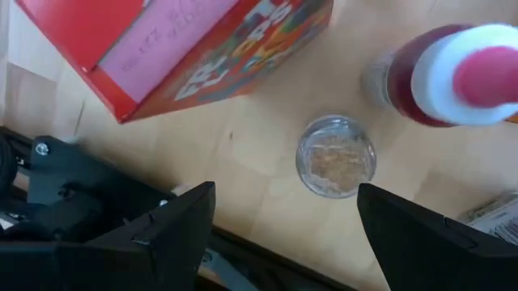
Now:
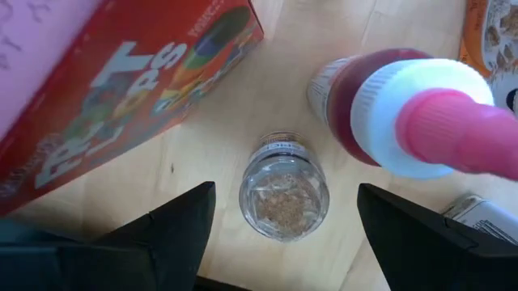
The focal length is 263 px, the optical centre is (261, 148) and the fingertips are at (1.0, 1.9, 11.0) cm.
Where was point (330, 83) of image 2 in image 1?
[393, 56]
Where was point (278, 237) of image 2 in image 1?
[326, 192]
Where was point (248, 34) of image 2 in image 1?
[322, 15]
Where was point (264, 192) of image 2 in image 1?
[319, 150]
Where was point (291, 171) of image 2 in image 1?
[346, 134]
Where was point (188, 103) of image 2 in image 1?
[260, 73]
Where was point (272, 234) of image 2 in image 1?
[322, 189]
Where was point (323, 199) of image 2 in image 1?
[370, 165]
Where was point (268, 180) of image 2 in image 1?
[324, 140]
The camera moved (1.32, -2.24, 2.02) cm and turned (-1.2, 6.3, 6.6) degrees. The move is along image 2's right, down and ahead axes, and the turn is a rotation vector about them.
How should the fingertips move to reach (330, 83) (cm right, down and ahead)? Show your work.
Match in image 1: (393, 56)
Lens distortion: small
Without the rotation = (393, 56) rotated by (1.2, -6.3, -6.6) degrees = (348, 42)
Parallax in y = 42 - 83 = -41 px
Pixels from centre = 42 - 148 = -106 px
Depth = (focal length * move down - pixels from centre * move ahead) / parallax = (263 * (-2.24) - (-106) * 2.02) / (-41) = (-589.12 - (-214.12)) / (-41) = -375 / (-41) = 9.1 cm
Right of the camera = (x - centre x) * depth / focal length = (330 - 261) * 9.1 / 263 = 2.4 cm
Down from the camera = (y - centre y) * depth / focal length = (83 - 148) * 9.1 / 263 = -2.2 cm
From the fingertips = (right, down, depth) - fingertips = (2.4, -2.2, 9.1) - (1.0, 1.9, 11.0) = (1.4, -4.1, -1.9) cm
Between the fingers? no
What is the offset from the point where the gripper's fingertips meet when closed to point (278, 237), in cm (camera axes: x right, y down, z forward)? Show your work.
Match in image 1: (326, 192)
Lens distortion: small
Without the rotation = (326, 192) rotated by (1.2, -6.3, -6.6) degrees = (300, 180)
Parallax in y = 180 - 237 = -57 px
Pixels from centre = 180 - 148 = 32 px
Depth = (focal length * move down - pixels from centre * move ahead) / parallax = (263 * (-2.24) - 32 * 2.02) / (-57) = (-589.12 - 64.64) / (-57) = -653.76 / (-57) = 11.5 cm
Right of the camera = (x - centre x) * depth / focal length = (278 - 261) * 11.5 / 263 = 0.7 cm
Down from the camera = (y - centre y) * depth / focal length = (237 - 148) * 11.5 / 263 = 3.9 cm
From the fingertips = (right, down, depth) - fingertips = (0.7, 3.9, 11.5) - (1.0, 1.9, 11.0) = (-0.3, 2.0, 0.5) cm
Between the fingers? no
